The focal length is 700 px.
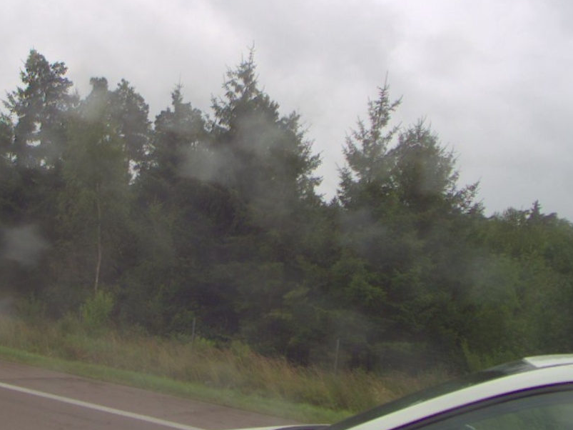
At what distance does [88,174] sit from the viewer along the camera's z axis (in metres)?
29.0

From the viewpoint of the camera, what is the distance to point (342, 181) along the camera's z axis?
25967 millimetres

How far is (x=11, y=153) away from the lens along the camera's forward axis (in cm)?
3221

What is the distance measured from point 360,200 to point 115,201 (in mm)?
9824

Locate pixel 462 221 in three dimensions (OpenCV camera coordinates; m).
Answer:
(6.19, 0.31, 27.64)

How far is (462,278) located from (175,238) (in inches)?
468

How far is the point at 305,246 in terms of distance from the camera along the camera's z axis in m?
28.7

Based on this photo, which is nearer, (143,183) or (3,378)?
(3,378)

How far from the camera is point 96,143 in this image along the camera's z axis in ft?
92.4

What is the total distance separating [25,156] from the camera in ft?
107

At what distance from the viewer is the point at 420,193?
2883 centimetres

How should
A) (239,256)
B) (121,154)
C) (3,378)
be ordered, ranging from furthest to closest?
(239,256), (121,154), (3,378)

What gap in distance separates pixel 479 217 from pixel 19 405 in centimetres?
2165

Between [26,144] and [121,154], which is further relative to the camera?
[26,144]

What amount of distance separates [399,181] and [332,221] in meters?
2.62

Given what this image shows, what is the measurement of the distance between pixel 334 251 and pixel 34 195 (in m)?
15.0

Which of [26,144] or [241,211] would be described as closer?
[241,211]

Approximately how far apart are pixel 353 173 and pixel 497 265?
25.8ft

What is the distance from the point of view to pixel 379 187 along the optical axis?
25617 mm

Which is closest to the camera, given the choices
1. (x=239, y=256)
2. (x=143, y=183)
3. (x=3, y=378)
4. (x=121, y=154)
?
(x=3, y=378)

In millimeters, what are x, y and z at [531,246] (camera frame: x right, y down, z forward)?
(10823, 1502, 35144)

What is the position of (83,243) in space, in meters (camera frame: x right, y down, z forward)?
(-8.30, 1.03, 28.19)

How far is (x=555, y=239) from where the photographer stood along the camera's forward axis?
23.2 metres
